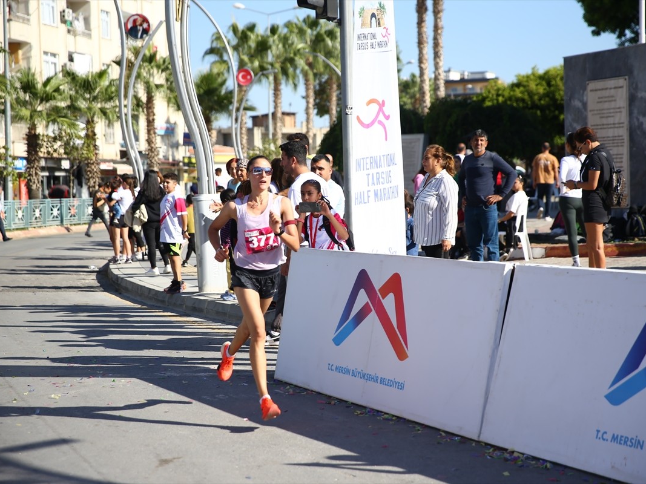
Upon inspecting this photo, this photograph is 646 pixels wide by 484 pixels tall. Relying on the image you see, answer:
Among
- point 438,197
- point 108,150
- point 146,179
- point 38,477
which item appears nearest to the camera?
point 38,477

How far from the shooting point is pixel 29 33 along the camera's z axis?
4624 cm

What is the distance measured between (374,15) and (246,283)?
332 cm

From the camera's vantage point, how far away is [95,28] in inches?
2063

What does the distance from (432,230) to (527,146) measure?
3297 cm

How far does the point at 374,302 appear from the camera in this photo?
6006mm

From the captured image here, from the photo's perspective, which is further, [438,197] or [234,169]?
[234,169]

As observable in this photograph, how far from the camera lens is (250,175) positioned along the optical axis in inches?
241

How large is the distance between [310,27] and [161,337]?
4888cm

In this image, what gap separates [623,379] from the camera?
436 centimetres

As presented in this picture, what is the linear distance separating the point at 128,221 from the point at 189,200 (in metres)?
1.27

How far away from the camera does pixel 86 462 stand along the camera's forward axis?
15.6 ft

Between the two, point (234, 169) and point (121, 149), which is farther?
point (121, 149)

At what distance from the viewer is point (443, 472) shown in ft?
15.0

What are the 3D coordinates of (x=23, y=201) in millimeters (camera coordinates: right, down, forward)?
(-12308, -1679, 34425)

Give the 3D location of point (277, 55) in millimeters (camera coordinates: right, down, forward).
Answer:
(-2949, -12135, 54180)

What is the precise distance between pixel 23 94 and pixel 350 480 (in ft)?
119

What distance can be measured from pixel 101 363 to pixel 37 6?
144 ft

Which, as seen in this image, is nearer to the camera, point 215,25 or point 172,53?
point 172,53

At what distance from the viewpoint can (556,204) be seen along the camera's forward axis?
96.1 feet

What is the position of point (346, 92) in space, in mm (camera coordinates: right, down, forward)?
(212, -1380, 7669)

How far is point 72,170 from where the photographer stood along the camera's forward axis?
4724 cm

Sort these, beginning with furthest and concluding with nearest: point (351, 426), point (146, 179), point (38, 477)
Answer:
point (146, 179) → point (351, 426) → point (38, 477)
